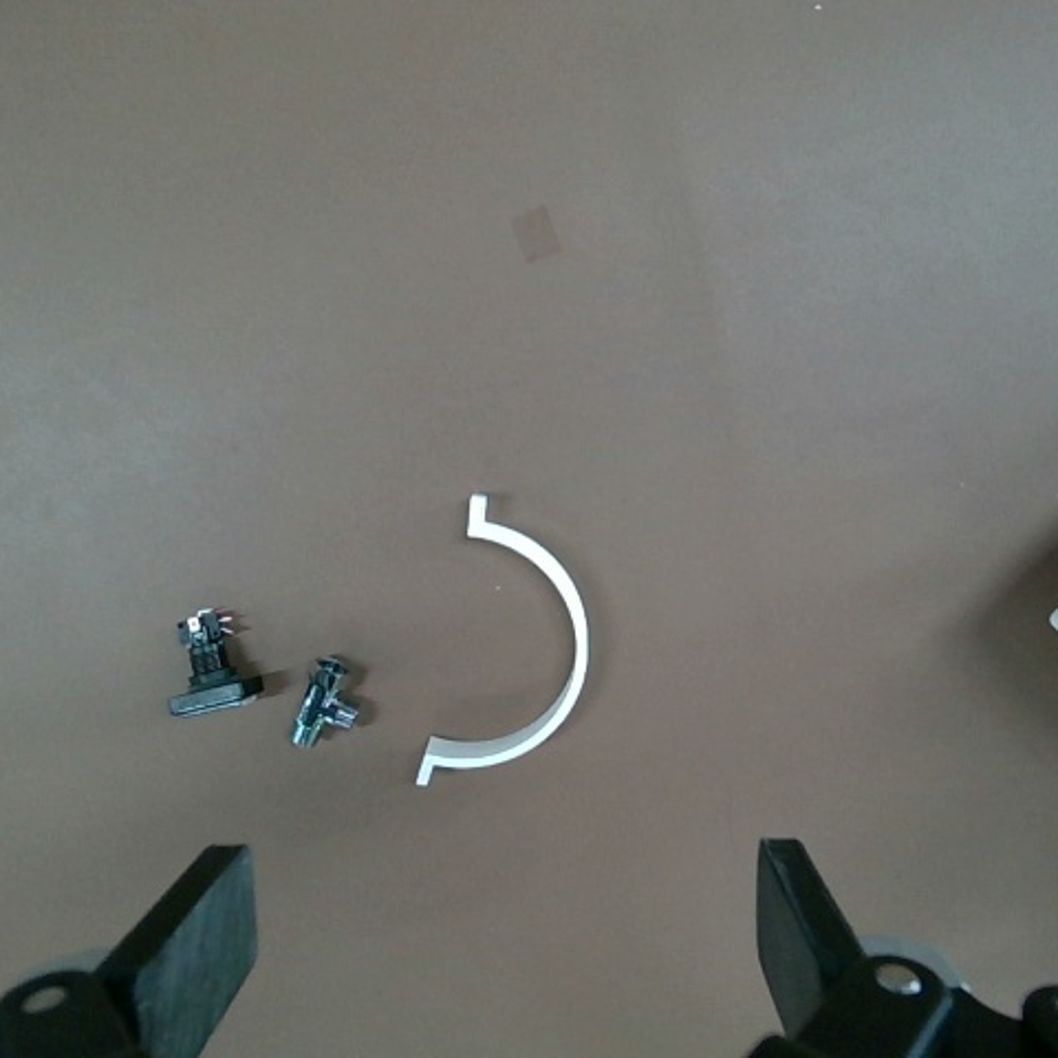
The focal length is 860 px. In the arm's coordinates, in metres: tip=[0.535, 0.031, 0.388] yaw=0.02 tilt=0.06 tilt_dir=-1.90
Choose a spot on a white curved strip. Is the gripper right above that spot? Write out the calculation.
White curved strip: at (441, 750)
Going straight down, the gripper lands at: (562, 545)
Gap right in the picture ≈ -0.082 m
Gap up in the picture ≈ -0.135 m
Picture right, in the arm's axes = (cos(yaw), sin(yaw)) = (cos(0.02), sin(0.02)) = (1.000, 0.020)
Picture up, in the arm's axes = (-sin(yaw), cos(yaw)) = (-0.020, 1.000)
Move = gap right × picture right + gap up × picture up = -0.082 × (1.000, 0.020) + (-0.135) × (-0.020, 1.000) = (-0.079, -0.137) m
Target = tip + move = (0.535, 0.031) + (-0.079, -0.137) = (0.456, -0.106) m
Distance to move = √((-0.079)² + (-0.137)²) = 0.158 m
Lined up (within 0.02 m)? 0.158 ≥ 0.02, so no
